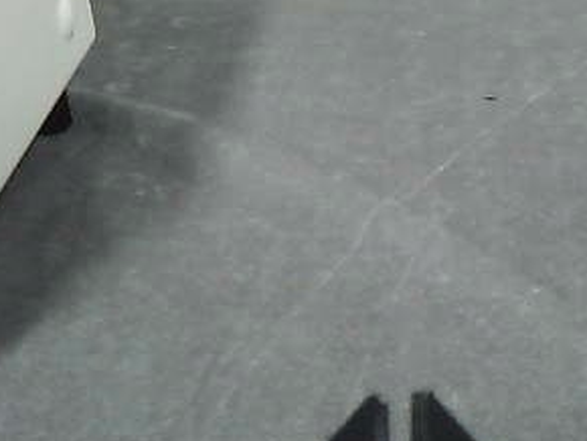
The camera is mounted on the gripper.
Camera distance of the spot at x=63, y=383? Roughly is fine. Spell it out. Answer: twelve inches
which is nearer, the spot at x=567, y=35 or the spot at x=148, y=134 Answer: the spot at x=148, y=134
Find the depth of the spot at x=47, y=83. Roughly is fine. Spell it out. Answer: fifteen inches
the spot at x=547, y=302 or the spot at x=67, y=170 nearer to camera Answer: the spot at x=547, y=302
Quick one: depth of the spot at x=430, y=268? Roughly is fine. Spell it out. Answer: thirteen inches
What distance is there between the spot at x=567, y=35 and the spot at x=430, y=268? Roughly is fine. Spell it out. Answer: nine inches
Kindly provide the distance between the spot at x=63, y=383 and the spot at x=47, y=83. Roughly is fine. Spell it out. Answer: five inches
